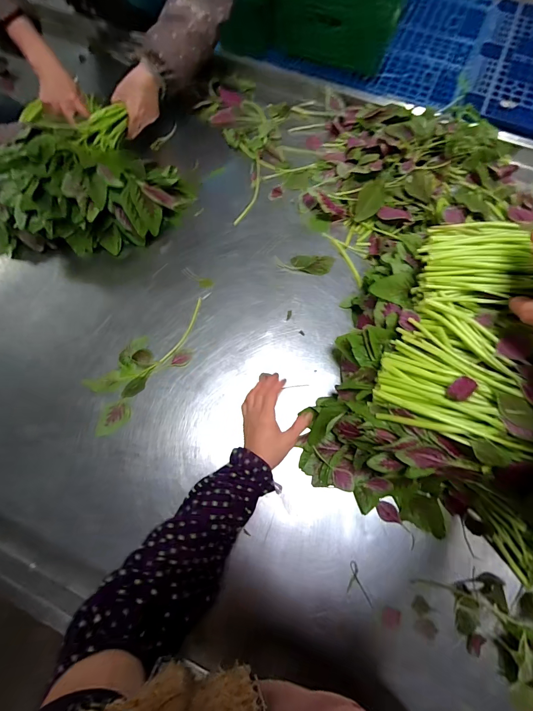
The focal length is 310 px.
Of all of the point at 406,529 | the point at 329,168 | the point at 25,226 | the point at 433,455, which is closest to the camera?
the point at 433,455

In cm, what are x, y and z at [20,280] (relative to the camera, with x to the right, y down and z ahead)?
(-51.1, -15.6, 64.7)

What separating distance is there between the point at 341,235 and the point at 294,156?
209 mm

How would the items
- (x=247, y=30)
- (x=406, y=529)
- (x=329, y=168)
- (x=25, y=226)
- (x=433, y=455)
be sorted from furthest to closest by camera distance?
(x=247, y=30) → (x=329, y=168) → (x=25, y=226) → (x=406, y=529) → (x=433, y=455)

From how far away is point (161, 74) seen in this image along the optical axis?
609 millimetres

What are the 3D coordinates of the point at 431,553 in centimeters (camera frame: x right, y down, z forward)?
(24.3, 29.2, 46.1)

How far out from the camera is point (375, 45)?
1.496m

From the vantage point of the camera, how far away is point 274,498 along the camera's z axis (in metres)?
0.486

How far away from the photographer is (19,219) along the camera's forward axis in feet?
1.856

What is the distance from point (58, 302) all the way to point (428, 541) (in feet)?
2.496

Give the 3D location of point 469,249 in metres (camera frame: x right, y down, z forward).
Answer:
(0.283, -0.147, 0.435)

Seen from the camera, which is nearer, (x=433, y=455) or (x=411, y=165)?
(x=433, y=455)

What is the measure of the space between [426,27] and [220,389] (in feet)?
7.651

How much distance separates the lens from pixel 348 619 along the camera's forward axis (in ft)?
1.443

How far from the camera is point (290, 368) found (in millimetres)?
551

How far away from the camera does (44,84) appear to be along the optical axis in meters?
0.633

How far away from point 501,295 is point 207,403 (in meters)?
0.454

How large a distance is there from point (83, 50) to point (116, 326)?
2.752 feet

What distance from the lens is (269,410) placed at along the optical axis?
0.455 meters

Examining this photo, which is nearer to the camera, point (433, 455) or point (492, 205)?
point (433, 455)

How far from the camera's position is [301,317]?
57.8 cm

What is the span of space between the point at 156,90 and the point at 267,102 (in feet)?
0.818

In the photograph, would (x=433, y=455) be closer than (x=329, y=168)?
Yes
